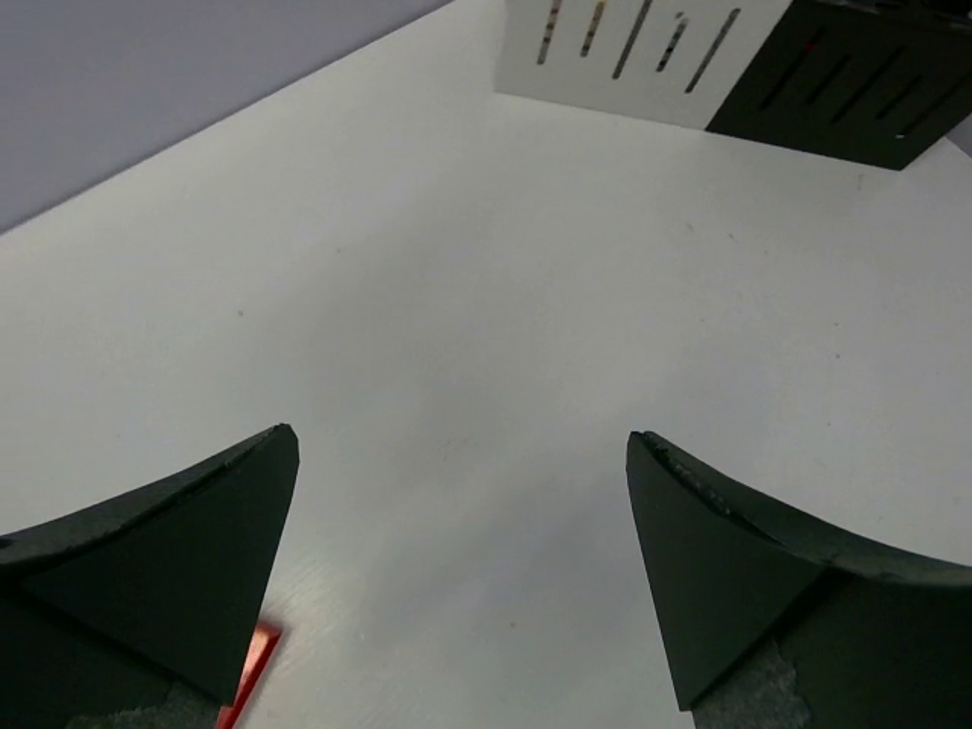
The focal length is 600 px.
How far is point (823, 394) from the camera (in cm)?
44.5
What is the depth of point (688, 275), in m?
0.464
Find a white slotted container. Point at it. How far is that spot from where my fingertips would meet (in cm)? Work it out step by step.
Where the fingertips would meet: at (460, 439), depth ≈ 14.9 cm
White slotted container: at (649, 59), depth ≈ 45.6 cm
Forward = object depth − fingertip depth = 45.6 − 14.9 = 30.7 cm
Right of the fingertips ≈ 13.4 cm
Down from the fingertips ≈ -25.6 cm
Straight-line distance = √(forward² + right² + down²) = √(30.7² + 13.4² + (-25.6)²) = 42.2 cm
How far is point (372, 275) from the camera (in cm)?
42.7
